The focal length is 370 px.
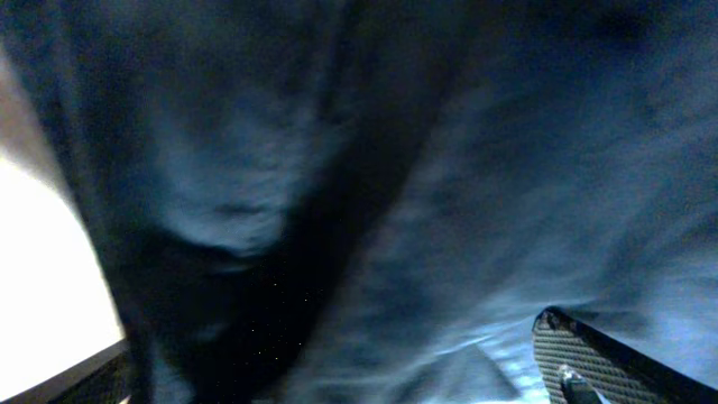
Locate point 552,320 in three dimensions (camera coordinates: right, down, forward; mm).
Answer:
(46, 28, 87)

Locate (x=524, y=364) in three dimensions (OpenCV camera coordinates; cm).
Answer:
(5.6, 5.6, 12.5)

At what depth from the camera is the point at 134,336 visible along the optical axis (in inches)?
3.08

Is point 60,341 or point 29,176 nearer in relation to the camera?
point 29,176

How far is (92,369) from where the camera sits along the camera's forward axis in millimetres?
65

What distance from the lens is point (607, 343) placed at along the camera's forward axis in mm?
74

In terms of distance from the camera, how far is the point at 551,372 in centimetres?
8.4

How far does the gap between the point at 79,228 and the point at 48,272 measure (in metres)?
0.016

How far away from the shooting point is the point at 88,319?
0.287 feet

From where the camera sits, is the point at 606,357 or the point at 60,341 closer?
the point at 606,357

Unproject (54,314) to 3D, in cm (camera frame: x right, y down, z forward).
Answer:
(-7.2, 2.6, 8.5)

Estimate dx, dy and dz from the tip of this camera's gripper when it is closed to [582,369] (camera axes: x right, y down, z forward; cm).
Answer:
(4.6, 0.0, -2.2)

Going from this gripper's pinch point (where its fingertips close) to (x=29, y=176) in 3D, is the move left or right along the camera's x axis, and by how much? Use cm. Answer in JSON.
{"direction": "left", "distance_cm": 5.3}

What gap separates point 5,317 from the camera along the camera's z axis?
3.26 inches

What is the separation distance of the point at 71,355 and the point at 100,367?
0.150 ft

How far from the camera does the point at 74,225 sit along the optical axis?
6.7cm

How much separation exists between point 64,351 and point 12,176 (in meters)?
0.063

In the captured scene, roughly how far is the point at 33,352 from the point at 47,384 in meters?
0.050

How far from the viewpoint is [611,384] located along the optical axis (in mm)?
65

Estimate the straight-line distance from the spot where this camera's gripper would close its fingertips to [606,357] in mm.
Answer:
55

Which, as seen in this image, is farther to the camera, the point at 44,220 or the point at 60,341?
the point at 60,341

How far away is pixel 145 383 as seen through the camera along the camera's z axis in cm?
8.0
